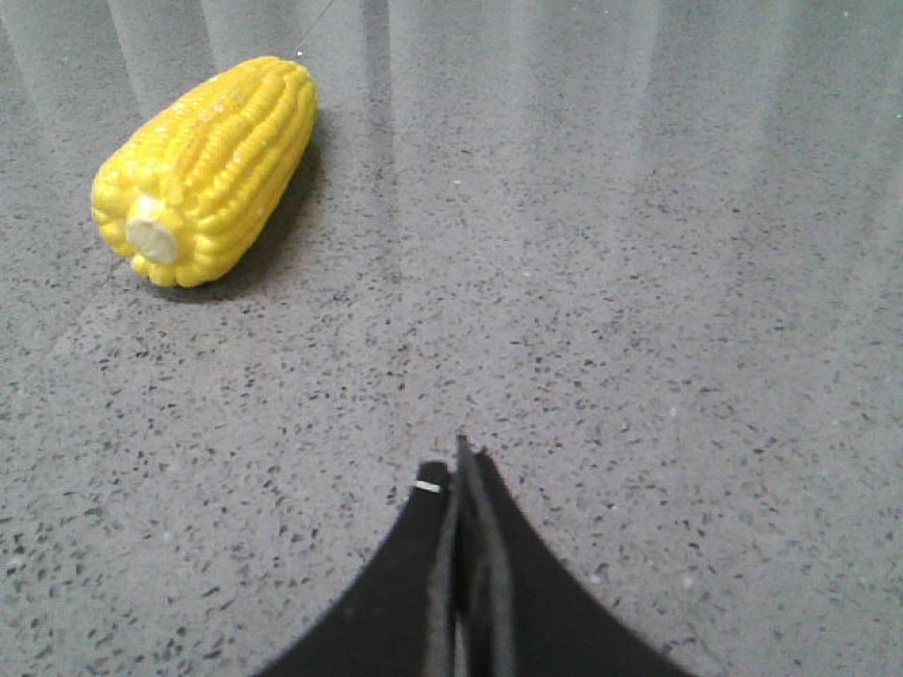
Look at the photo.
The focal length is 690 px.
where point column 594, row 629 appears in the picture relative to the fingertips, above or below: below
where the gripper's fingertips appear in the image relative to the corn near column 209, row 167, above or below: below
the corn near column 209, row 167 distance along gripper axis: 0.13 m
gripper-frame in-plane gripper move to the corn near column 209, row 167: 0.08 m to the left; 0.04 m up
